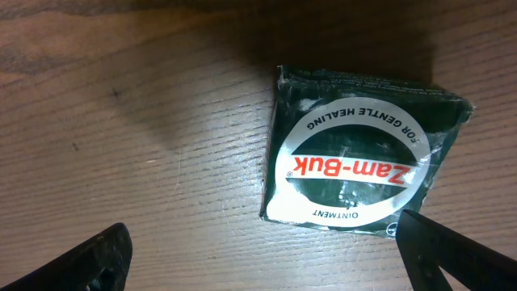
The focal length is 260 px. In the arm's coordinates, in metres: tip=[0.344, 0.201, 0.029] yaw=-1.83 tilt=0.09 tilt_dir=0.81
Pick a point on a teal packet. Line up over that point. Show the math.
Teal packet: pixel (365, 128)
Spot straight below the gripper: (258, 215)
Offset right in the image ≈ 0.037 m
Offset up in the image ≈ 0.040 m
Image right, in the arm's axes = (cos(yaw), sin(yaw)) = (cos(-1.83), sin(-1.83)) = (-0.256, -0.967)
Image up, in the arm's axes = (-sin(yaw), cos(yaw)) = (0.967, -0.256)
Move = offset right * image right + offset up * image up = 0.037 * (-0.256, -0.967) + 0.040 * (0.967, -0.256) = (0.029, -0.046) m
Target = tip + move = (0.344, 0.201) + (0.029, -0.046) = (0.373, 0.155) m
Length of the move = sqrt(0.029^2 + (-0.046)^2) = 0.054 m
Lined up before the move (within 0.02 m)? 0.054 >= 0.02, so no
